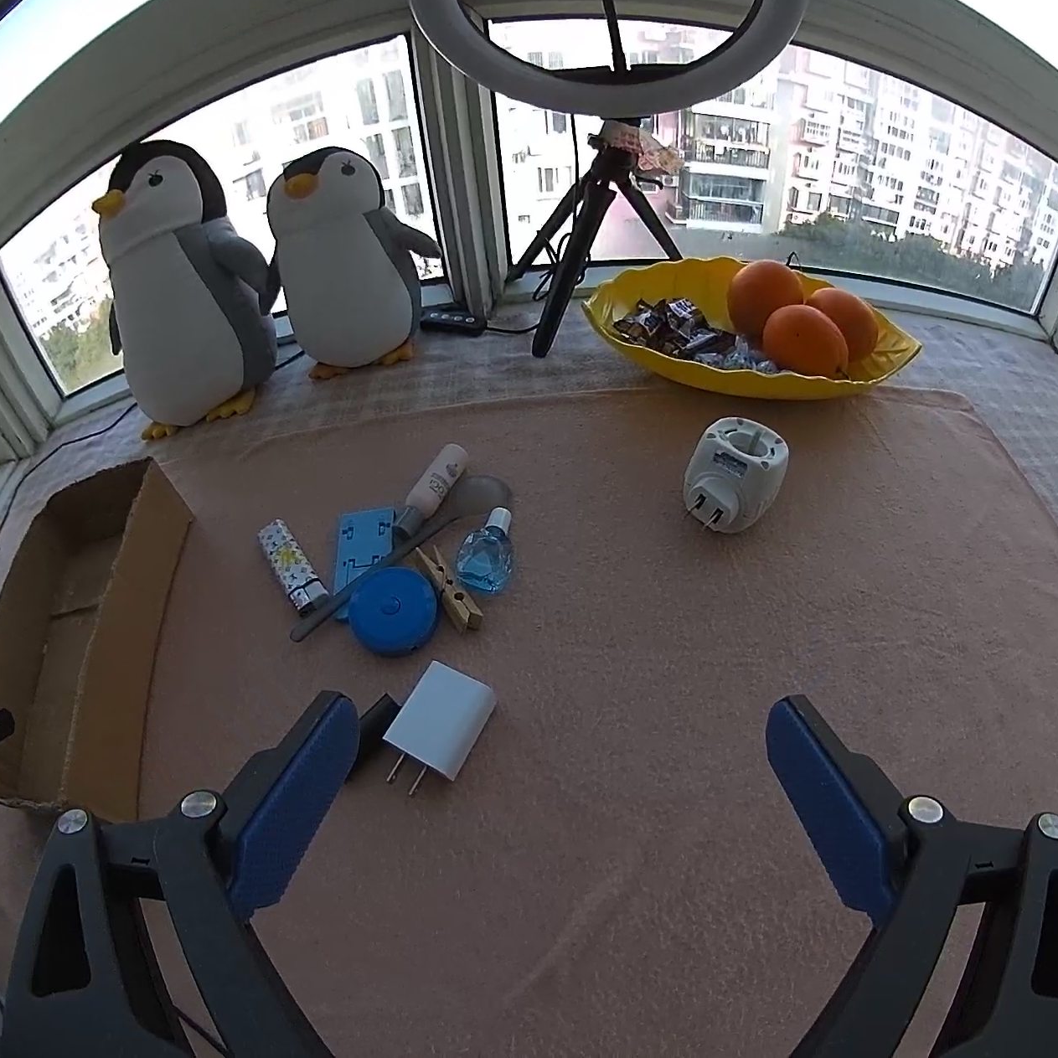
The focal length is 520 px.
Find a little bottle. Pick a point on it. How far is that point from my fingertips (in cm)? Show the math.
Where the fingertips would meet: pixel (564, 694), depth: about 12.9 cm
Little bottle: pixel (485, 556), depth: about 28.4 cm
Forward = object depth - fingertip depth = 28.4 - 12.9 = 15.5 cm
Right of the fingertips: about -4.2 cm
Down from the fingertips: about -3.4 cm
Total distance = sqrt(forward^2 + right^2 + down^2) = sqrt(15.5^2 + (-4.2)^2 + (-3.4)^2) = 16.4 cm
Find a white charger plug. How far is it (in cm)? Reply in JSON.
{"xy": [736, 470], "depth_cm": 27.7}
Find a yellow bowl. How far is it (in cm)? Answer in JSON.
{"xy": [699, 281], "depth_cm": 44.6}
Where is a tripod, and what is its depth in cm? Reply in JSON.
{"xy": [611, 167], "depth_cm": 33.6}
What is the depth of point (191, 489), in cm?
36.1
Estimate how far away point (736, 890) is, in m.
0.186
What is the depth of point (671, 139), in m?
0.386
